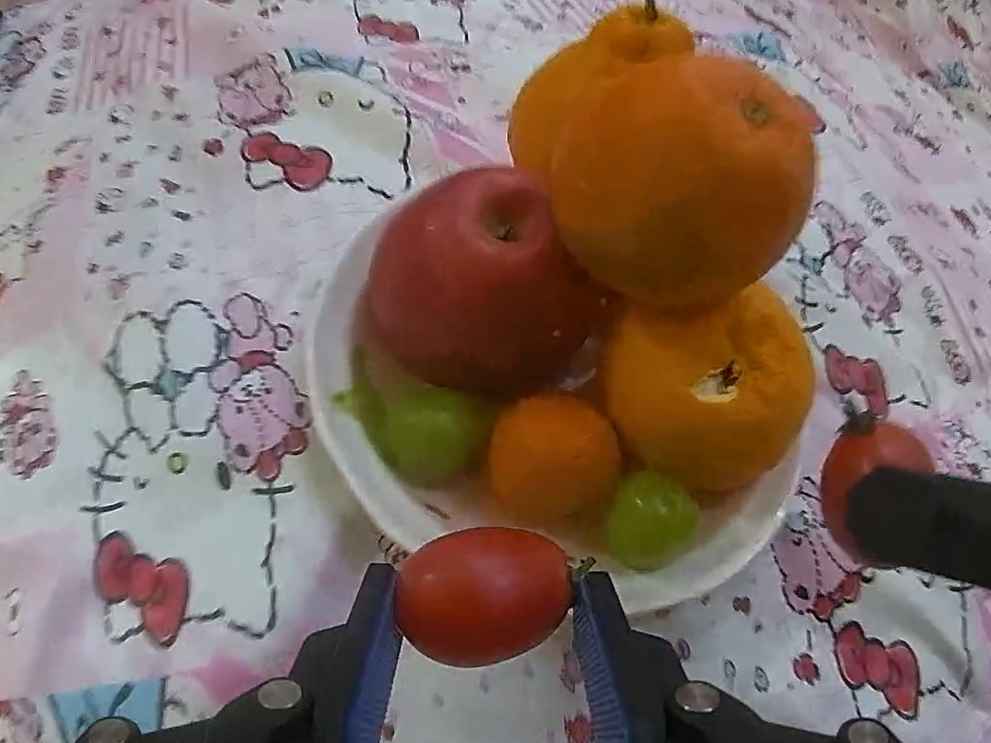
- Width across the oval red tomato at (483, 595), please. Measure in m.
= 0.035
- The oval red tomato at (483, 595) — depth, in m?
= 0.105
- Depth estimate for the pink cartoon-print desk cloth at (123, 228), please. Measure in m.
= 0.227
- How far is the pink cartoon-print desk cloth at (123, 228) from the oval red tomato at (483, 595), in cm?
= 24.8
